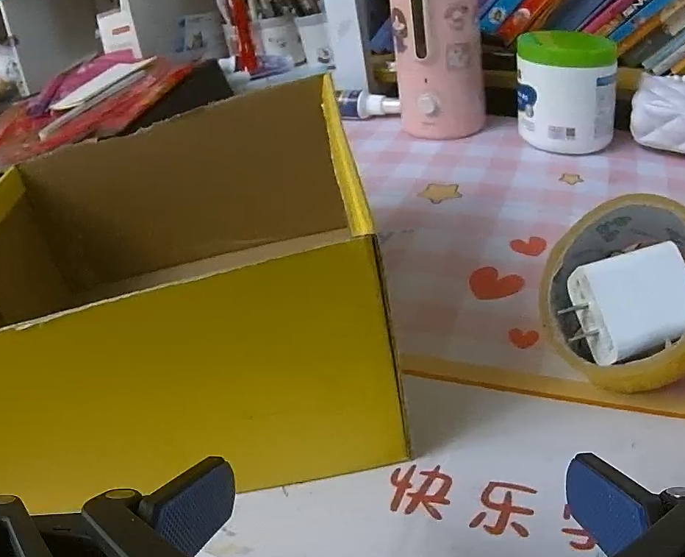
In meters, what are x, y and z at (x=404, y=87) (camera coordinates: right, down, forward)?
(0.056, -0.184, 0.503)

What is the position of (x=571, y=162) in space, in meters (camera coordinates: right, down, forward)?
(0.195, -0.104, 0.440)

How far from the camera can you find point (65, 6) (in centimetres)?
99.7

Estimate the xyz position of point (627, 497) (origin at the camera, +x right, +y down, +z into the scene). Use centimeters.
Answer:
(5.7, 4.4, 9.3)

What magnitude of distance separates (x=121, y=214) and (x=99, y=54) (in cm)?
92.8

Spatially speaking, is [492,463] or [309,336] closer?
[309,336]

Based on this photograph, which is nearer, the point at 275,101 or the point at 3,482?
the point at 3,482

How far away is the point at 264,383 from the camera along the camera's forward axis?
7.62 inches

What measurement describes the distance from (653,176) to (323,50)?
1.750 ft

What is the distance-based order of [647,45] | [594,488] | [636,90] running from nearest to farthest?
1. [594,488]
2. [636,90]
3. [647,45]

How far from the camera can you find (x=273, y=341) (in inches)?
7.18

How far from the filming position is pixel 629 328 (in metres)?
0.201

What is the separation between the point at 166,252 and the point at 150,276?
0.023 m

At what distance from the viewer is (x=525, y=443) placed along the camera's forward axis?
228mm

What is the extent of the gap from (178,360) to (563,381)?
7.12 inches

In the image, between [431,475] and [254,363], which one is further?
[431,475]

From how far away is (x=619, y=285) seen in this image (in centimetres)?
20.8

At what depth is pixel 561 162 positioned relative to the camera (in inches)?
17.32

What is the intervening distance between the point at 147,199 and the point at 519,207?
26.7 cm

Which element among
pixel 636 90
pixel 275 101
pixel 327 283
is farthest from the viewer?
pixel 636 90

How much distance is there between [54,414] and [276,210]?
226 mm

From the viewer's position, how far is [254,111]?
1.123ft

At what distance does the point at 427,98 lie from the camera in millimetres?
488
